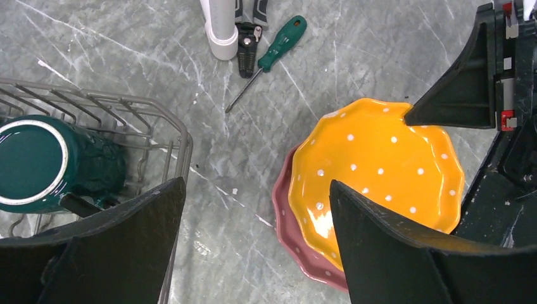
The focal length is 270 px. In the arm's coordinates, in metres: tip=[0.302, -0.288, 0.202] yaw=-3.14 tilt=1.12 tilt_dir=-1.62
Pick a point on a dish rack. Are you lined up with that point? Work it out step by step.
Dish rack: pixel (131, 128)
Where the gripper would land if lowered vertically: (245, 203)
Offset right in the image ~ -0.141 m
Offset up in the image ~ 0.085 m
Image right, in the arm's axes = (cos(yaw), sin(yaw)) = (cos(-3.14), sin(-3.14)) = (-1.000, -0.002)
Image up, in the arm's axes = (-sin(yaw), cos(yaw)) = (0.002, -1.000)
Move = offset right * image right + offset up * image up = -0.141 * (-1.000, -0.002) + 0.085 * (0.002, -1.000) = (0.141, -0.085) m
Target = tip + move = (0.302, -0.288) + (0.141, -0.085) = (0.443, -0.373) m
Distance to move = sqrt(0.141**2 + (-0.085)**2) = 0.165 m
Lined up (within 0.02 m)? 0.165 >= 0.02, so no
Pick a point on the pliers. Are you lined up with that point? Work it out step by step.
Pliers: pixel (251, 30)
Where the gripper would land if lowered vertically: (245, 203)
Offset right in the image ~ -0.002 m
Offset up in the image ~ 0.225 m
Image right, in the arm's axes = (cos(yaw), sin(yaw)) = (cos(-3.14), sin(-3.14)) = (-1.000, -0.002)
Image up, in the arm's axes = (-sin(yaw), cos(yaw)) = (0.002, -1.000)
Move = offset right * image right + offset up * image up = -0.002 * (-1.000, -0.002) + 0.225 * (0.002, -1.000) = (0.002, -0.225) m
Target = tip + move = (0.302, -0.288) + (0.002, -0.225) = (0.304, -0.513) m
Distance to move = sqrt(0.002**2 + (-0.225)**2) = 0.225 m
Lined up (within 0.02 m)? 0.225 >= 0.02, so no
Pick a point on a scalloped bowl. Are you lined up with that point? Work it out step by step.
Scalloped bowl: pixel (392, 158)
Where the gripper would land if lowered vertically: (245, 203)
Offset right in the image ~ 0.168 m
Offset up in the image ~ 0.053 m
Image right, in the arm's axes = (cos(yaw), sin(yaw)) = (cos(-3.14), sin(-3.14)) = (-1.000, -0.002)
Image up, in the arm's axes = (-sin(yaw), cos(yaw)) = (0.002, -1.000)
Move = offset right * image right + offset up * image up = 0.168 * (-1.000, -0.002) + 0.053 * (0.002, -1.000) = (-0.168, -0.053) m
Target = tip + move = (0.302, -0.288) + (-0.168, -0.053) = (0.134, -0.341) m
Distance to move = sqrt((-0.168)**2 + (-0.053)**2) = 0.176 m
Lined up (within 0.02 m)? 0.176 >= 0.02, so no
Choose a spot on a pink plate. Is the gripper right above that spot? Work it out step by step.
Pink plate: pixel (318, 268)
Where the gripper would land if lowered vertically: (245, 203)
Offset right in the image ~ 0.083 m
Offset up in the image ~ -0.072 m
Image right, in the arm's axes = (cos(yaw), sin(yaw)) = (cos(-3.14), sin(-3.14)) = (-1.000, -0.002)
Image up, in the arm's axes = (-sin(yaw), cos(yaw)) = (0.002, -1.000)
Move = offset right * image right + offset up * image up = 0.083 * (-1.000, -0.002) + (-0.072) * (0.002, -1.000) = (-0.083, 0.072) m
Target = tip + move = (0.302, -0.288) + (-0.083, 0.072) = (0.219, -0.216) m
Distance to move = sqrt((-0.083)**2 + 0.072**2) = 0.110 m
Lined up (within 0.02 m)? 0.110 >= 0.02, so no
